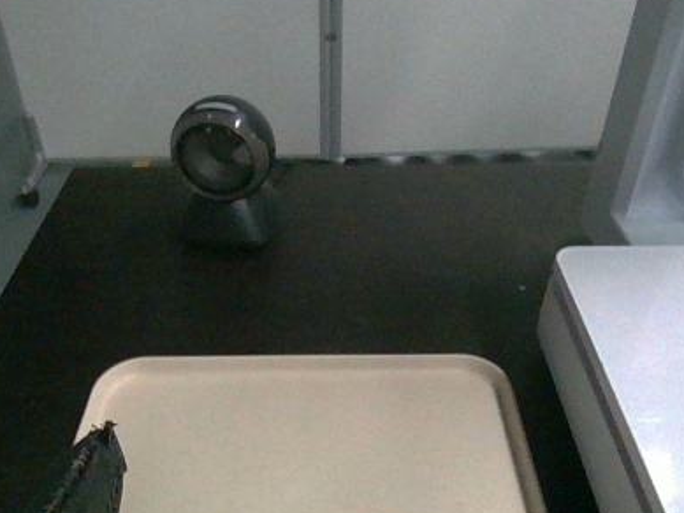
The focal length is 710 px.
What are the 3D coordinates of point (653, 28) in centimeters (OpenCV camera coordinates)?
(23.1, -16.9, 53.2)

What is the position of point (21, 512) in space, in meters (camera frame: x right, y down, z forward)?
(-0.037, 0.030, 0.080)

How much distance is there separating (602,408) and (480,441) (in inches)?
3.77

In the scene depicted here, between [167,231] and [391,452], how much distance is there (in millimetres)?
334

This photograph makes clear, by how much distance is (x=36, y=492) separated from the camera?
0.08 m

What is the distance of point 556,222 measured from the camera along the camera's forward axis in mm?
700

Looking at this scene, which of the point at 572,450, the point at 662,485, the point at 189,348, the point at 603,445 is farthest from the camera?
the point at 189,348

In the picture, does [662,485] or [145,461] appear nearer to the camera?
[662,485]

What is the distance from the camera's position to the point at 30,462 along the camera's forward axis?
0.46 m

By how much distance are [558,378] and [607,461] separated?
9.6 cm

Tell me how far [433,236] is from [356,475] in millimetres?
290

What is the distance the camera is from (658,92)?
0.54 meters

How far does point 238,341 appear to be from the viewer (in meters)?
0.56

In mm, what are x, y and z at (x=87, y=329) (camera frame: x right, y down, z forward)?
(-207, 60, 573)

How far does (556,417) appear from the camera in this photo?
49.3 cm

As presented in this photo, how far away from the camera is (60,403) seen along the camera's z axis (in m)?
0.51

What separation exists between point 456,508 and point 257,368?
18.3cm

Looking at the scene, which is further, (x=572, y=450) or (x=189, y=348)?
(x=189, y=348)

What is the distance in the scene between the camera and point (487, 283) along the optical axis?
2.033 ft

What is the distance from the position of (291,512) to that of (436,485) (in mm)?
95

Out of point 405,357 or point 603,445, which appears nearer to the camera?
point 603,445

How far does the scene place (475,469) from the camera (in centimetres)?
45.6

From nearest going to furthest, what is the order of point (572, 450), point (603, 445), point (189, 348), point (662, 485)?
point (662, 485), point (603, 445), point (572, 450), point (189, 348)
